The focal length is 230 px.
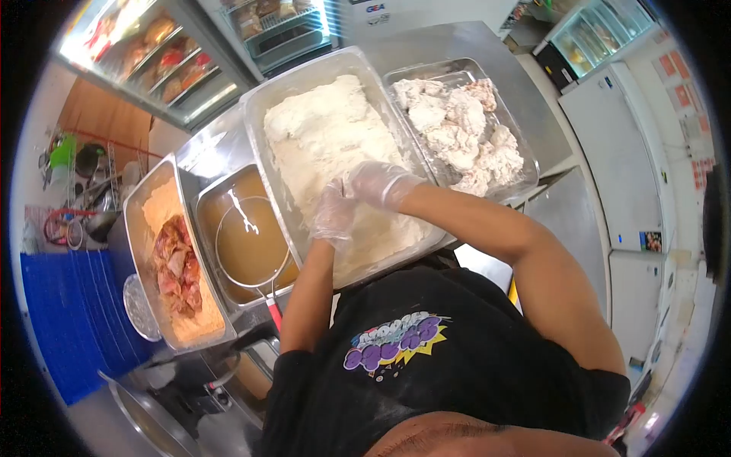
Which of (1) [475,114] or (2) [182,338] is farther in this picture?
(2) [182,338]

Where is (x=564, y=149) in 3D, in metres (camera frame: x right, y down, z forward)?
(0.792, -0.311, 0.655)

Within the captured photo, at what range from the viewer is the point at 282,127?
20.29 inches

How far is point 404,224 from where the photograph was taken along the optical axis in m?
0.530

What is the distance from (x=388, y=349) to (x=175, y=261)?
0.636 metres

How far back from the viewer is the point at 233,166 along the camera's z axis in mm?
594

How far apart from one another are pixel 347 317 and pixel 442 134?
40.0 centimetres

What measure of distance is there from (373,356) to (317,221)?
0.269 m

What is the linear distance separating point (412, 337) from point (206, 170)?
723 millimetres

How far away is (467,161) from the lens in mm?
461

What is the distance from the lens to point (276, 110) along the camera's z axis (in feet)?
1.721

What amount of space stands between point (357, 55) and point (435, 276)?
1.695 feet

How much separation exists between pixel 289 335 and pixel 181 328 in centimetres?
53.7

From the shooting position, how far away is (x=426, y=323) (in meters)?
0.238

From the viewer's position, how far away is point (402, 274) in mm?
399

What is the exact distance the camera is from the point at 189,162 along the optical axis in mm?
581

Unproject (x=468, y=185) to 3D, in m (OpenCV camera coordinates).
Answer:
(0.196, -0.080, 0.426)

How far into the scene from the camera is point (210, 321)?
0.529 metres

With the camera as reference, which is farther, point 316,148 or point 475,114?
point 316,148

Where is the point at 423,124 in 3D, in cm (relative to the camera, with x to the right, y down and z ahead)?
(11.4, -21.0, 44.3)
